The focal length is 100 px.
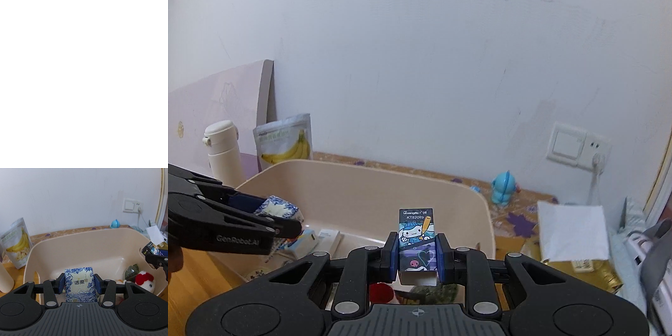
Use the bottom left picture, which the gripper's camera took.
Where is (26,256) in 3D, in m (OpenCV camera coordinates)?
(-0.204, 0.016, 0.298)

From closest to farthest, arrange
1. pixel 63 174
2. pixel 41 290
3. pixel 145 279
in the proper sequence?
1. pixel 41 290
2. pixel 145 279
3. pixel 63 174

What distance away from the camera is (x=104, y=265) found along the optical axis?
0.984ft

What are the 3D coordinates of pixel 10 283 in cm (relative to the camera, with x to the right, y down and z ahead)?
(-21.9, 9.4, 21.4)

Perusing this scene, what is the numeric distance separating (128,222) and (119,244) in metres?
0.381

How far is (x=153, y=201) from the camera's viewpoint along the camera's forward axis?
506 millimetres

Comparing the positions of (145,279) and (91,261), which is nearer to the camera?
(145,279)

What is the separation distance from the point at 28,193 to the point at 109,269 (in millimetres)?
467

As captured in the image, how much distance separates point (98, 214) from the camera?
1.620 ft

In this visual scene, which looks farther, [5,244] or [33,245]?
[33,245]

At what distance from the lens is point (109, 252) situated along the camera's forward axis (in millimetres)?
296

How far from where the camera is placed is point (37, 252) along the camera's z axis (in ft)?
0.664

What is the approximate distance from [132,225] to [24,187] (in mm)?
683

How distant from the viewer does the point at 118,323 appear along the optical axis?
0.135 feet

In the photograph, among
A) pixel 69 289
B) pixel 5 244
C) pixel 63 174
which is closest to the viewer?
pixel 69 289

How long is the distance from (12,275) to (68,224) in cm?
36.3

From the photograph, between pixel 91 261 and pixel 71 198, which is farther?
pixel 71 198

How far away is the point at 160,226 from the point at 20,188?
989mm

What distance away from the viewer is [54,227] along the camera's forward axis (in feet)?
1.570

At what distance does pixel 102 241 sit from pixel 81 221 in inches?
10.78

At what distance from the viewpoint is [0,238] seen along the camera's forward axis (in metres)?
0.202

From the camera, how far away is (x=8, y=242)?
233 mm

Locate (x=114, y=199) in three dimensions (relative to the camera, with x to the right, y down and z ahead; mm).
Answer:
(171, -290, 458)
